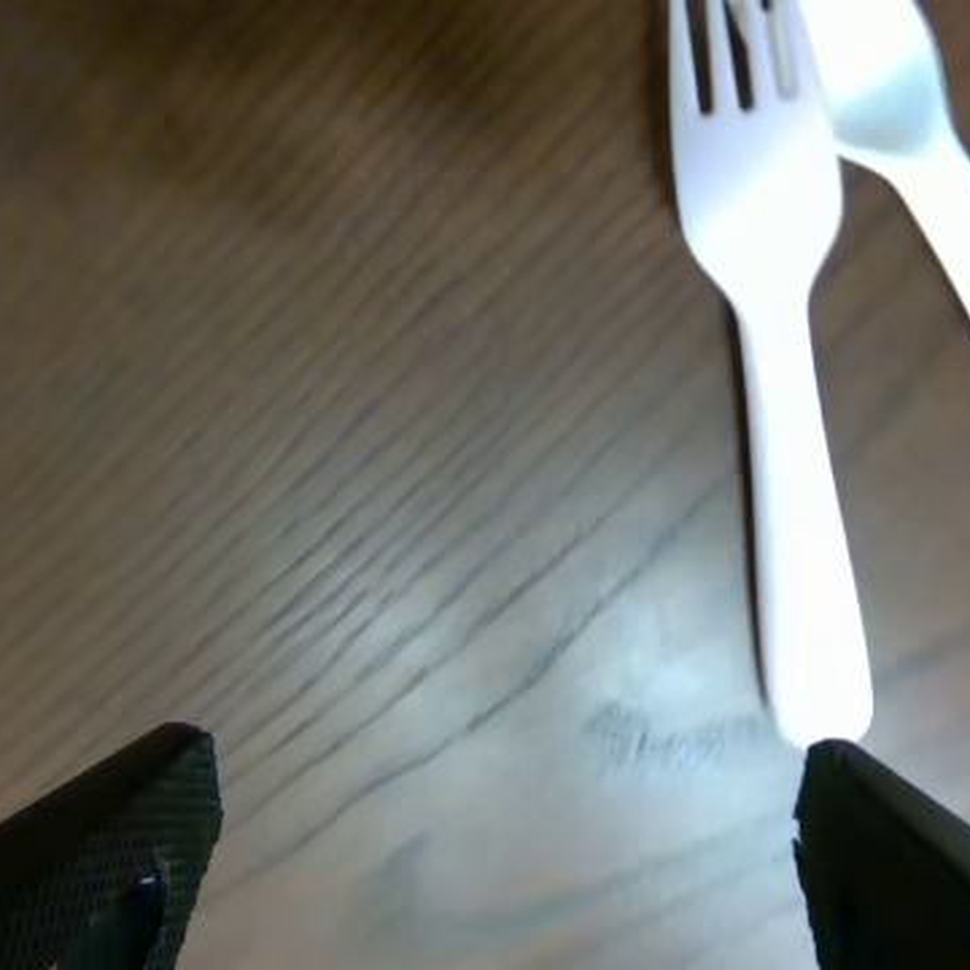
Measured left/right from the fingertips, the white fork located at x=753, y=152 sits 4.3cm to the right.
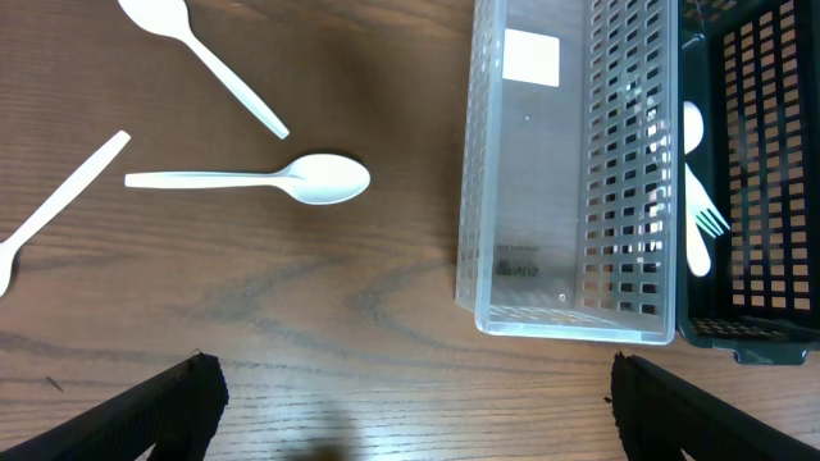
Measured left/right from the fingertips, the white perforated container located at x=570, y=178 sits 13.3cm to the right.
